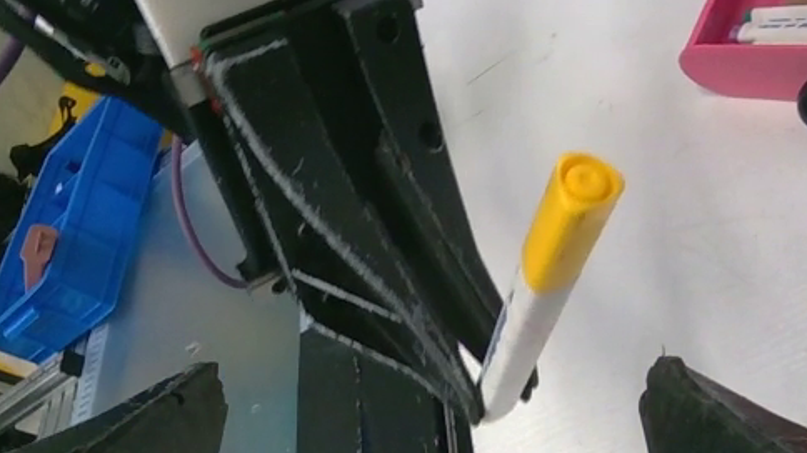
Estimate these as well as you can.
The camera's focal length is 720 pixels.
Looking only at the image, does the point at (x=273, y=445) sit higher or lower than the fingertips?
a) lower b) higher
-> a
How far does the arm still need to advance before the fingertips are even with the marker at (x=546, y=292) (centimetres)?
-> 1.2 centimetres.
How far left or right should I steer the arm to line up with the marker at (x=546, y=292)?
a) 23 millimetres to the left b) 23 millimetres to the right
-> b
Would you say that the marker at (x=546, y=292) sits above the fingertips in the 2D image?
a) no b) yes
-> b
